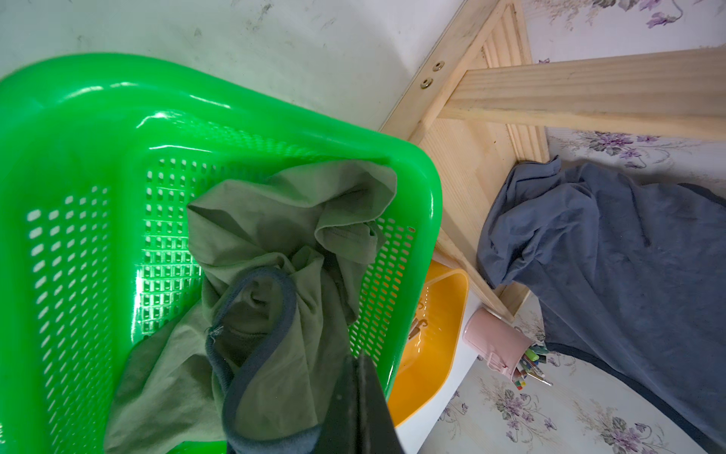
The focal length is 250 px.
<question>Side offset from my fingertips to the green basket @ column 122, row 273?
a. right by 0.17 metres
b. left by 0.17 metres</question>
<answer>b.</answer>
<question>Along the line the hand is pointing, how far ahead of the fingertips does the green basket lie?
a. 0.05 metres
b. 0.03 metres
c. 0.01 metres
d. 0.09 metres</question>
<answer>d.</answer>
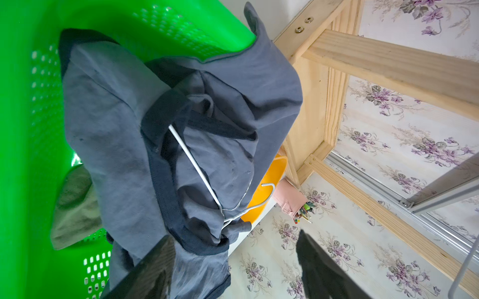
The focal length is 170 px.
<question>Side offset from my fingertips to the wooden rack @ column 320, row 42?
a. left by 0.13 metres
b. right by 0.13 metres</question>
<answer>b.</answer>
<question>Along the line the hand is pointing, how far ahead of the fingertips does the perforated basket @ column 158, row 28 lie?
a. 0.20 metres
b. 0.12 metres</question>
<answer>b.</answer>
